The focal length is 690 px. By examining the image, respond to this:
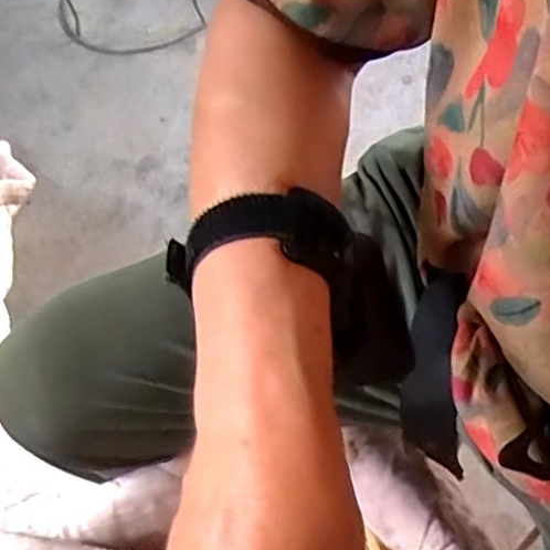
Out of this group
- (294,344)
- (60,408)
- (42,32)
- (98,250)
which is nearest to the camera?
(294,344)

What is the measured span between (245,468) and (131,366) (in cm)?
17.9

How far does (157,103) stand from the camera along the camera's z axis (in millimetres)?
1137

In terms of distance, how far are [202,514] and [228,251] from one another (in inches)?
3.64

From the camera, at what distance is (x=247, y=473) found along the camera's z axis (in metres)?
0.23

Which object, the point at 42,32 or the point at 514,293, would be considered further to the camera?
the point at 42,32

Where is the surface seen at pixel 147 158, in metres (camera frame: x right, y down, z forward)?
(-0.203, -0.186, 1.077)

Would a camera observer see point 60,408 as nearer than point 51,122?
Yes

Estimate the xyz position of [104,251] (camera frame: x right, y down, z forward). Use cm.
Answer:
(-24.9, -3.6, 99.9)

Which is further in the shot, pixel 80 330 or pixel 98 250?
pixel 98 250

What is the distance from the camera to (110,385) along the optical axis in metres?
0.39

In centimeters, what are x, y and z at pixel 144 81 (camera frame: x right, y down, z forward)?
(-22.9, -34.0, 117.5)

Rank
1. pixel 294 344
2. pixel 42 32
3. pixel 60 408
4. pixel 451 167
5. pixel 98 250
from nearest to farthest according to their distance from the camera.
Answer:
pixel 294 344 < pixel 451 167 < pixel 60 408 < pixel 98 250 < pixel 42 32

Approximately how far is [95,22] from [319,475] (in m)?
1.21

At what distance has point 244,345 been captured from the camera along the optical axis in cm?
24.0

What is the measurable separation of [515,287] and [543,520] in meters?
0.19

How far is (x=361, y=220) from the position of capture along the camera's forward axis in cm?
41.9

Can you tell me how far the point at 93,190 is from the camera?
106.0cm

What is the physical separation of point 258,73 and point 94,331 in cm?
18.3

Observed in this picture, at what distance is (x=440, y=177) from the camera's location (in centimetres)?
31.0

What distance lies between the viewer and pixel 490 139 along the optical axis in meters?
0.25

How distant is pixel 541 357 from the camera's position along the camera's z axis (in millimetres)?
281

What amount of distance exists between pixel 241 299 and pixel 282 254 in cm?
2.4
